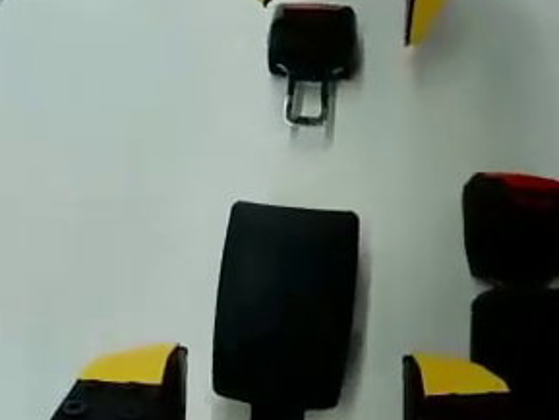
Compare the depth of the spot at pixel [49, 22] and the spot at pixel [49, 353]. Which is farther?
[a] the spot at pixel [49, 353]
[b] the spot at pixel [49, 22]
b
What's the distance from my viewpoint to the spot at pixel [420, 97]?
[a] 146 mm
[b] 210 mm
[c] 102 mm
[d] 301 mm
b
Find out if the spot at pixel [445, 60] is farther than 400 mm from the camera
[a] Yes
[b] No
b
Need to know the nearer one: the spot at pixel [457, 95] or the spot at pixel [380, 366].
[a] the spot at pixel [457, 95]
[b] the spot at pixel [380, 366]
b
distance from camera to the spot at pixel [422, 144]?
[a] 196 mm
[b] 378 mm
a
Measure the spot at pixel [422, 144] to the spot at pixel [420, 97], straight line.
[a] 10 mm
[b] 6 mm
[c] 32 mm
[d] 18 mm
c
